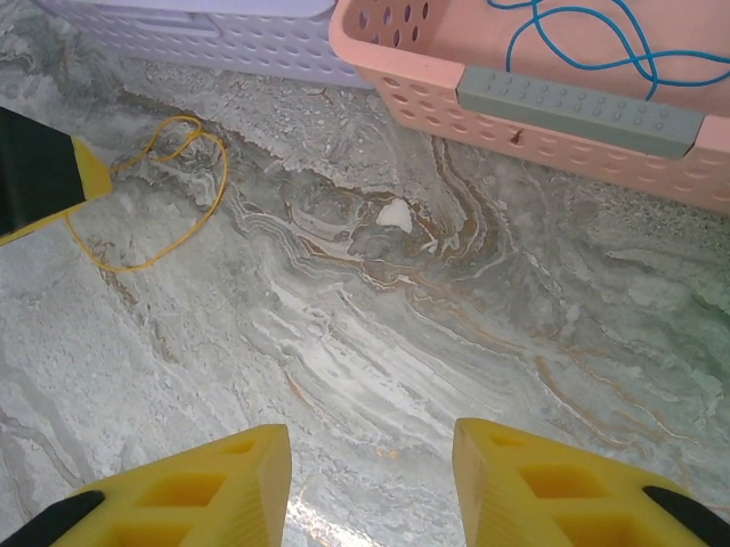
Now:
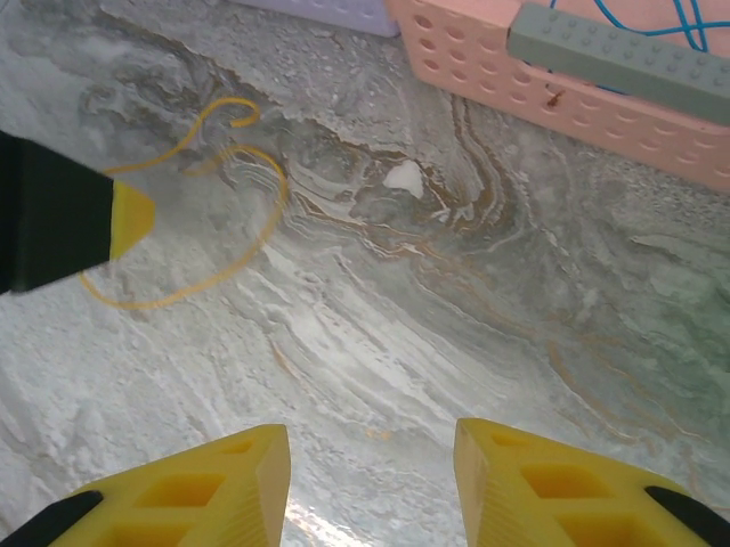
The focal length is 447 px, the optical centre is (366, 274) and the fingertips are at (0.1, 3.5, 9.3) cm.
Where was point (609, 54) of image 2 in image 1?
[542, 104]
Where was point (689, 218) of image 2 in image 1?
[660, 230]
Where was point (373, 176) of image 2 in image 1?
[367, 215]
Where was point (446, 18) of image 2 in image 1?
[407, 81]
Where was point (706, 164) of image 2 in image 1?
[665, 181]
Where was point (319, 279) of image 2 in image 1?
[325, 314]
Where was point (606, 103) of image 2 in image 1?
[559, 137]
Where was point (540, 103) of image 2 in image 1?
[507, 139]
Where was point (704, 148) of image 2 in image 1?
[657, 169]
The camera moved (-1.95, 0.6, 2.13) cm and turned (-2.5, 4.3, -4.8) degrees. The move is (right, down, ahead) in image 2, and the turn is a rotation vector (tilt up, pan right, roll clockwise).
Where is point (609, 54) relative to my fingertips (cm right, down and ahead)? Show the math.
Match in image 1: (542, 104)
Lens distortion: small
Without the rotation = (542, 104) rotated by (2.5, -4.3, 4.8) degrees = (521, 100)
Disparity in x = 521 − 609 = -88 px
Pixels from centre = 521 − 366 = 155 px
Depth = (focal length × move right − pixels from centre × move ahead) / disparity = (447 × (-1.95) − 155 × 2.13) / (-88) = (-871.65 − 330.15) / (-88) = -1201.8 / (-88) = 13.7 cm
Right of the camera ≈ 7.6 cm
Down from the camera ≈ -6.8 cm
From the fingertips = (right, down, depth) − fingertips = (7.6, -6.8, 13.7) − (0.1, 3.5, 9.3) = (7.5, -10.3, 4.4) cm
Between the fingers? no
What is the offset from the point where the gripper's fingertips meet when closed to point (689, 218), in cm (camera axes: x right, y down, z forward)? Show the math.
Match in image 1: (660, 230)
Lens distortion: small
Without the rotation = (660, 230) rotated by (2.5, -4.3, 4.8) degrees = (618, 235)
Disparity in x = 618 − 689 = -71 px
Pixels from centre = 618 − 366 = 252 px
Depth = (focal length × move right − pixels from centre × move ahead) / disparity = (447 × (-1.95) − 252 × 2.13) / (-71) = (-871.65 − 536.76) / (-71) = -1408.41 / (-71) = 19.8 cm
Right of the camera ≈ 14.5 cm
Down from the camera ≈ -2.5 cm
From the fingertips = (right, down, depth) − fingertips = (14.5, -2.5, 19.8) − (0.1, 3.5, 9.3) = (14.4, -6.0, 10.5) cm
Between the fingers? no
